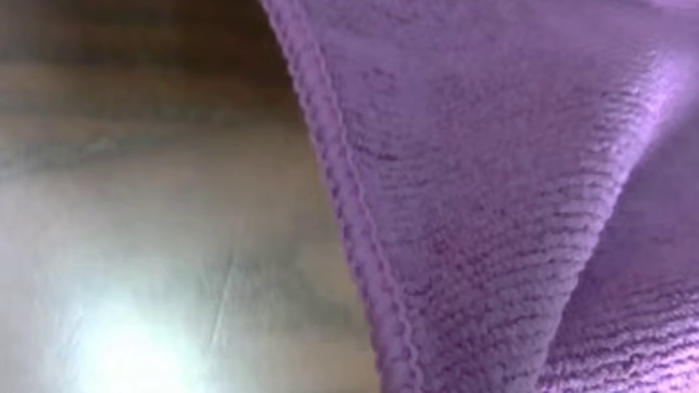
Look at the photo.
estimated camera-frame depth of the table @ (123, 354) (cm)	14.8
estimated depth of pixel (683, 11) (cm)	16.6
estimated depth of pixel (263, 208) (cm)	14.9
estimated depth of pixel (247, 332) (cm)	15.7
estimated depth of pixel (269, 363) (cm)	16.2
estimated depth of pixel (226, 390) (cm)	16.0
